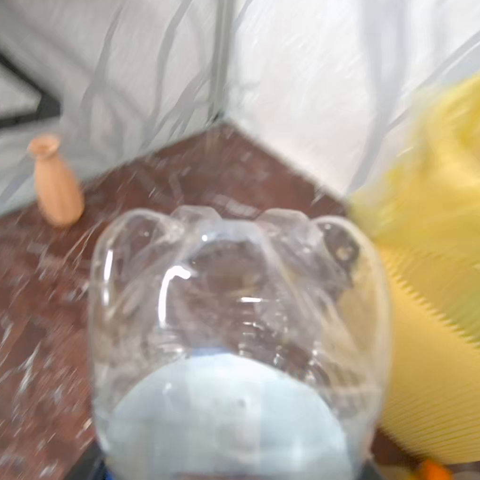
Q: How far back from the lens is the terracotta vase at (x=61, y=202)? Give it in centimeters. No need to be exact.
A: It's 48 centimeters away.
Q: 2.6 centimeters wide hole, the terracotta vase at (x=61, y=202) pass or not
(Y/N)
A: N.
